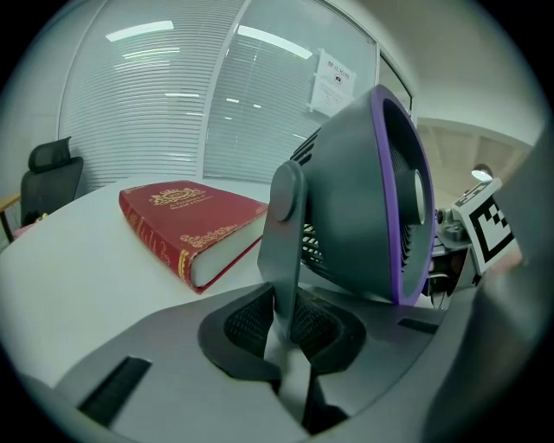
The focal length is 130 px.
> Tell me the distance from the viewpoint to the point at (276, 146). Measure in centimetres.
68.7 cm
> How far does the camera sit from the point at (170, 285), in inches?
4.1 in
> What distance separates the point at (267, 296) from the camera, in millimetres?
91 mm
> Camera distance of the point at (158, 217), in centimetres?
12.7 cm
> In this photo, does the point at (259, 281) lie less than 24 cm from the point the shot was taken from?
yes
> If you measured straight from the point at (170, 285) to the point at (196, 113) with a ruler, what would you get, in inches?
29.1 in
